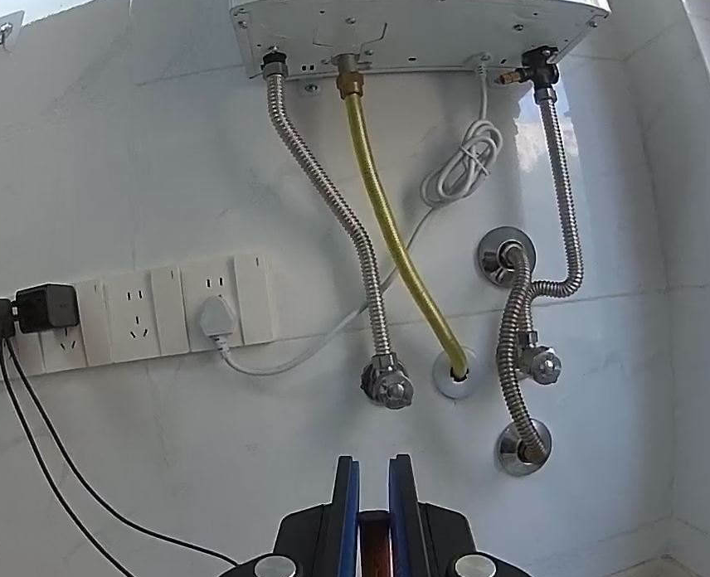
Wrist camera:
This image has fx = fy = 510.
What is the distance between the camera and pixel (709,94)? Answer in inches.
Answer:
around 16.5 inches
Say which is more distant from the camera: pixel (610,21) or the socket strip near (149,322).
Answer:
pixel (610,21)
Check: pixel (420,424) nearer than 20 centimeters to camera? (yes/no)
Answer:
no
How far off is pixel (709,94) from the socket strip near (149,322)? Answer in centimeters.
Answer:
around 63.2 centimeters
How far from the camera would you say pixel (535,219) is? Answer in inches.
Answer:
around 20.8 inches
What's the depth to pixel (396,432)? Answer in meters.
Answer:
around 0.506 meters
